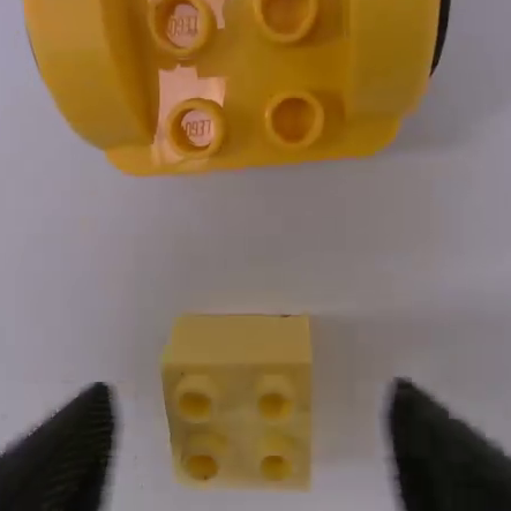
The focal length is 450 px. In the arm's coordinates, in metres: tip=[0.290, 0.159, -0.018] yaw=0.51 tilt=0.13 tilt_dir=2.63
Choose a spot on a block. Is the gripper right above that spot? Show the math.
Block: pixel (237, 372)
Spot straight below the gripper: (250, 405)
Offset right in the picture ≈ -0.002 m
Offset up in the picture ≈ 0.010 m
Picture right, in the arm's axes = (cos(yaw), sin(yaw)) = (cos(0.51), sin(0.51)) = (0.873, 0.488)
Picture up, in the arm's axes = (-sin(yaw), cos(yaw)) = (-0.488, 0.873)
Move = offset right × picture right + offset up × picture up = -0.002 × (0.873, 0.488) + 0.010 × (-0.488, 0.873) = (-0.007, 0.008) m
Goal = tip + move = (0.290, 0.159) + (-0.007, 0.008) = (0.283, 0.167) m
Length of the move = √((-0.007)² + 0.008²) = 0.011 m
Lined up (within 0.02 m)? 0.011 < 0.02, so yes
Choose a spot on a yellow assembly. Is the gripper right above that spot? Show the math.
Yellow assembly: pixel (185, 64)
Spot straight below the gripper: (250, 405)
Offset right in the picture ≈ -0.009 m
Offset up in the picture ≈ 0.067 m
Picture right, in the arm's axes = (cos(yaw), sin(yaw)) = (cos(0.51), sin(0.51)) = (0.873, 0.488)
Picture up, in the arm's axes = (-sin(yaw), cos(yaw)) = (-0.488, 0.873)
Move = offset right × picture right + offset up × picture up = -0.009 × (0.873, 0.488) + 0.067 × (-0.488, 0.873) = (-0.041, 0.054) m
Goal = tip + move = (0.290, 0.159) + (-0.041, 0.054) = (0.249, 0.213) m
Length of the move = √((-0.041)² + 0.054²) = 0.068 m
Lined up (within 0.02 m)? 0.068 ≥ 0.02, so no
